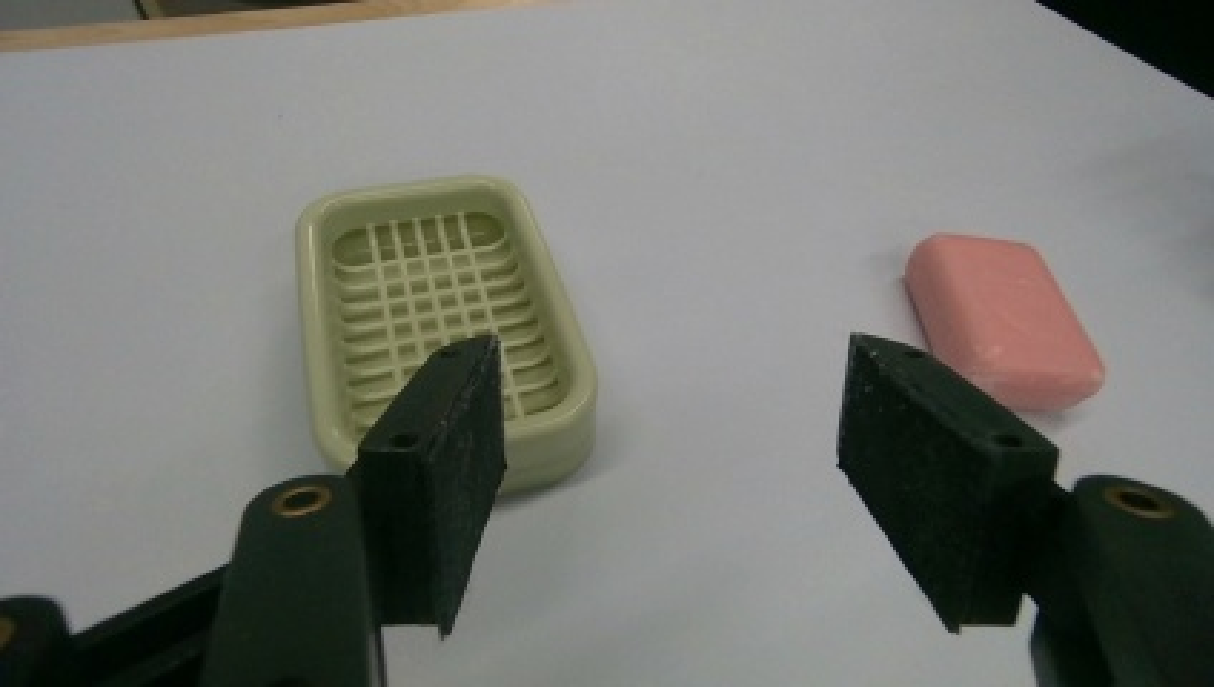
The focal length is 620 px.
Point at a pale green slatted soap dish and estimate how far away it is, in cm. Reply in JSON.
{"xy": [428, 270], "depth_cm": 23.4}
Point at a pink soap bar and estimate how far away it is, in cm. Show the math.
Position in the image: (1006, 333)
Edge pixels: (947, 237), (1049, 409)
Size in the image = sqrt((1049 - 947)^2 + (409 - 237)^2) = 200 px
Physical size: about 8.0 cm
Distance from the camera = focal length * physical size / size in the image = 620 * 8.0 / 200 = 24.8 cm
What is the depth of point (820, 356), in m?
0.250
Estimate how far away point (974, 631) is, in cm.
18.8
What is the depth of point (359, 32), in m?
0.367
